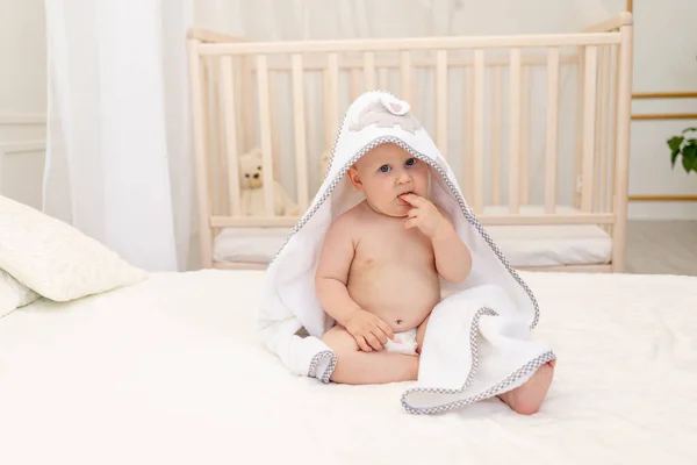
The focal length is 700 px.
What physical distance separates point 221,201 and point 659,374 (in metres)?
1.95

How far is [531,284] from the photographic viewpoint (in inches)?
54.6

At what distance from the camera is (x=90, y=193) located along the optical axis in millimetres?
1825

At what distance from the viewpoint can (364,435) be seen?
750 mm

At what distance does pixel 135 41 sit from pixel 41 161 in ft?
2.96

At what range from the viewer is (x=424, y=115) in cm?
295

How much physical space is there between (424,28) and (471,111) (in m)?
0.39

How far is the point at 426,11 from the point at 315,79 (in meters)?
0.54

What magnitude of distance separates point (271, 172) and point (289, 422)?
1.40 metres

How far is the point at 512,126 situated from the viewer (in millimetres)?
2078

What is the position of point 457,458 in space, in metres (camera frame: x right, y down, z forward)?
(0.11, 0.22, 0.69)

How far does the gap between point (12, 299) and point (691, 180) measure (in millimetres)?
3413

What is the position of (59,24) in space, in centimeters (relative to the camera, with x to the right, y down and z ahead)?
(-72, -52, 175)

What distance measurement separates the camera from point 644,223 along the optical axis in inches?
141

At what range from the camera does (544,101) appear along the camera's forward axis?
324 centimetres

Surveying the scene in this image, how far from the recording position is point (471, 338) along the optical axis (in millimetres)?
895

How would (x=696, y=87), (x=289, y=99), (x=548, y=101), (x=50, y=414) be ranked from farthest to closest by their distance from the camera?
1. (x=696, y=87)
2. (x=289, y=99)
3. (x=548, y=101)
4. (x=50, y=414)

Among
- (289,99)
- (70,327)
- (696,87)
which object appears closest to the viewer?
(70,327)

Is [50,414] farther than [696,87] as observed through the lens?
No

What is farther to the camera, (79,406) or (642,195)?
(642,195)

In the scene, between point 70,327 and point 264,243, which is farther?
point 264,243

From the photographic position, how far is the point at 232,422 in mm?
788

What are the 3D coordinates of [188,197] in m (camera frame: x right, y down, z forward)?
(-0.48, -0.11, 2.10)
